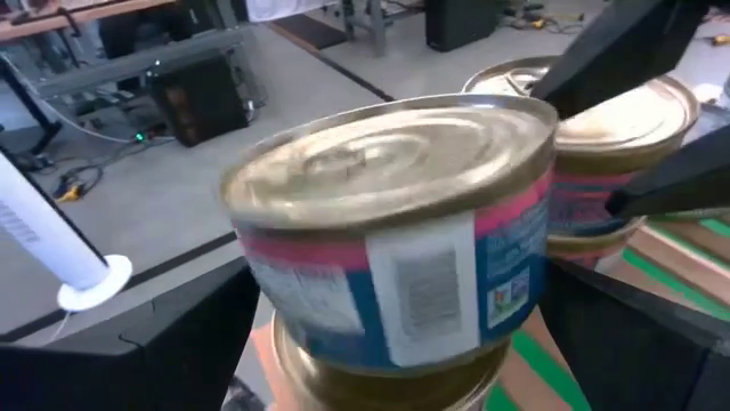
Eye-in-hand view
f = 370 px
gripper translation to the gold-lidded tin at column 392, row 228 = Left by 5 millimetres / up by 29 millimetres / back by 34 millimetres.
